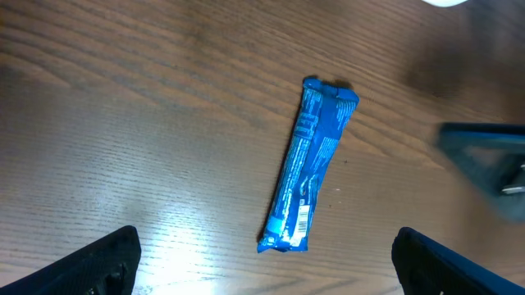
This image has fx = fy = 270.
Q: Is the closest approach of the TCP's axis to the long blue foil bar near (329, 105) within 42 mm? Write 1 for yes and 0 for no.
A: 0
Q: What is the depth gap between the gripper fingertips and the long blue foil bar near (329, 105), along the approach direction only? Use mm.
A: About 190 mm.
